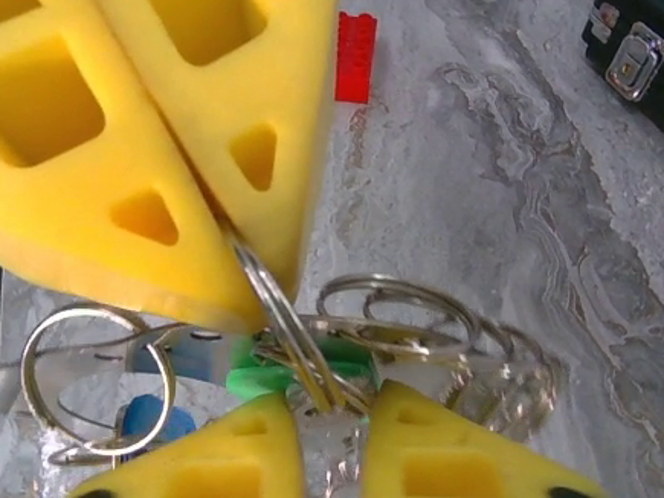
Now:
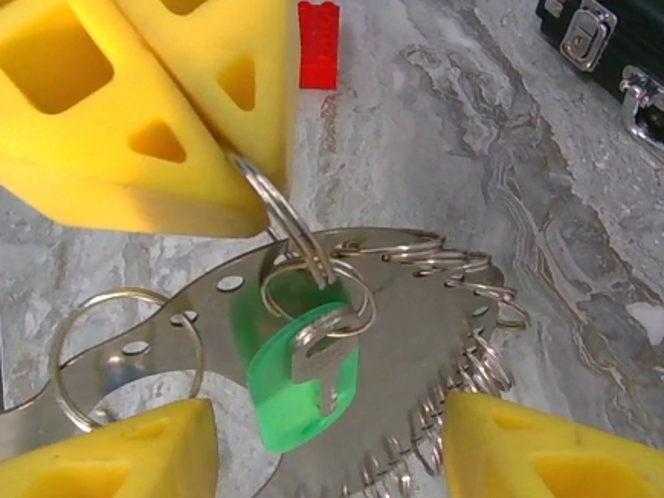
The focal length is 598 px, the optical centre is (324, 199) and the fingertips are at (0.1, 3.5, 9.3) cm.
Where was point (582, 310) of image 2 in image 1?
[615, 355]
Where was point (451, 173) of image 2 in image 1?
[481, 198]
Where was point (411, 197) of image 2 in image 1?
[438, 220]
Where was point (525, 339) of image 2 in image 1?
[551, 383]
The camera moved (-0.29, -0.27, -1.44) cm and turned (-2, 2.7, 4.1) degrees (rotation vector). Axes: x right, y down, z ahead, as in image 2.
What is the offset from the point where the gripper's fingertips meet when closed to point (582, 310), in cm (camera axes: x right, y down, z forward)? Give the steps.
Match in image 1: (615, 355)
Lens distortion: small
Without the rotation = (615, 355) rotated by (2, -2.7, -4.1) degrees = (588, 310)
Parallax in x = 588 - 582 = 6 px, too small to triangulate
Depth ≈ 28.6 cm
Right of the camera = (x - centre x) * depth / focal length = (582 - 324) * 28.6 / 598 = 12.3 cm
Down from the camera = (y - centre y) * depth / focal length = (310 - 199) * 28.6 / 598 = 5.3 cm
From the fingertips = (right, down, depth) - fingertips = (12.3, 5.3, 28.6) - (0.1, 3.5, 9.3) = (12.2, 1.8, 19.3) cm
Between the fingers? no
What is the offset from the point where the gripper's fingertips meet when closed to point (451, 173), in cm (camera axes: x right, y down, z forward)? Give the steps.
Match in image 1: (481, 198)
Lens distortion: small
Without the rotation = (481, 198) rotated by (2, -2.7, -4.1) degrees = (450, 167)
Parallax in y = 167 - 173 = -6 px, too small to triangulate
Depth ≈ 33.8 cm
Right of the camera = (x - centre x) * depth / focal length = (451 - 324) * 33.8 / 598 = 7.2 cm
Down from the camera = (y - centre y) * depth / focal length = (173 - 199) * 33.8 / 598 = -1.5 cm
From the fingertips = (right, down, depth) - fingertips = (7.2, -1.5, 33.8) - (0.1, 3.5, 9.3) = (7.1, -5.0, 24.5) cm
Between the fingers? no
